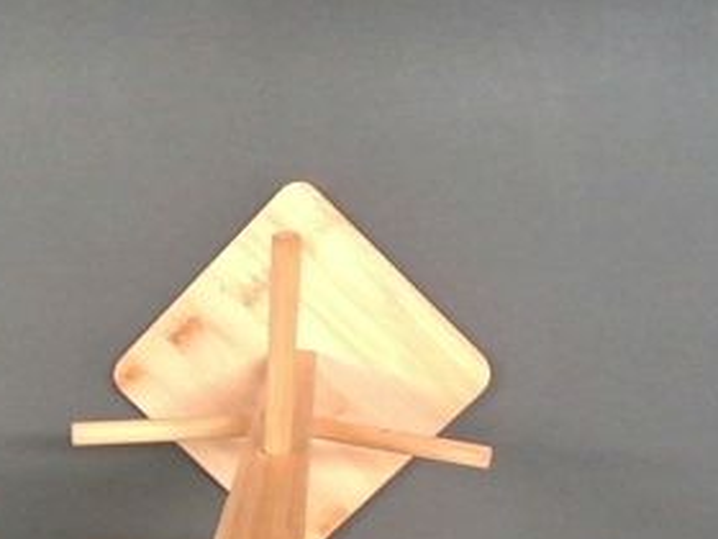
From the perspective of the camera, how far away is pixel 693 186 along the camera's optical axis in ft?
1.895

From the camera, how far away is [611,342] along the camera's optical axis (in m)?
0.582

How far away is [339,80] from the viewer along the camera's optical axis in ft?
1.864

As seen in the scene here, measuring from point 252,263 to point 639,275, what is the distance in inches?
8.57

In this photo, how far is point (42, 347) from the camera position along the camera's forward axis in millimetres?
573

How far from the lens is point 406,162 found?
0.572m

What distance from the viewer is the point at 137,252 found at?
1.873 ft

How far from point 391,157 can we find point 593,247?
4.89 inches

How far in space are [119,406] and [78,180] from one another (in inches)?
5.25

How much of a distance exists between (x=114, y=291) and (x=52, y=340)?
48 millimetres

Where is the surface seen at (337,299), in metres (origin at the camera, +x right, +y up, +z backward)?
(-0.013, -0.017, -0.561)

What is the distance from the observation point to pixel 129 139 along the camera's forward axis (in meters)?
0.567

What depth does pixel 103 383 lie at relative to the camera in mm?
575

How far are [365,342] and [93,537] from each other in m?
0.206

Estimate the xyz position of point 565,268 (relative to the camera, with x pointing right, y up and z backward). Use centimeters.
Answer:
(11.5, -0.1, -57.8)

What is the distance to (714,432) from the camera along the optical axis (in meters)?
0.587

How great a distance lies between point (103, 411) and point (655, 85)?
360 mm

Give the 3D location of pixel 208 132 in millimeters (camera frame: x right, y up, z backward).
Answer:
(-85, 76, -568)
